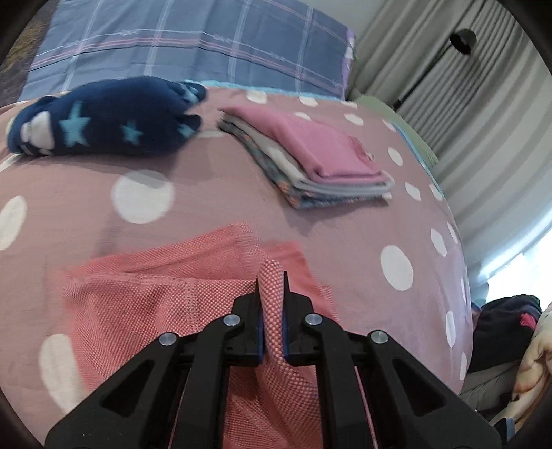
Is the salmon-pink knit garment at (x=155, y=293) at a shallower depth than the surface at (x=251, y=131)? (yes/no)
yes
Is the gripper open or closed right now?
The gripper is closed on the cloth.
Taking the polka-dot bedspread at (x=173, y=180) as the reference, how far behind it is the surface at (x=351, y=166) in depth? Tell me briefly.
Roughly 0.055 meters farther from the camera.
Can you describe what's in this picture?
A black gripper holds up part of a salmon-pink cloth over a bed with a white-dotted cover, with a stack of folded fabrics and a navy star-patterned item nearby.
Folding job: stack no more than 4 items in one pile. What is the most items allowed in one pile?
4 items
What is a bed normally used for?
Sleeping or resting
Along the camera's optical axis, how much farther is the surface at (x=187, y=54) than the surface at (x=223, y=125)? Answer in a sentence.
I'd say 0.143 meters.
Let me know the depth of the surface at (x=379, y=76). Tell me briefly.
Around 0.962 meters.
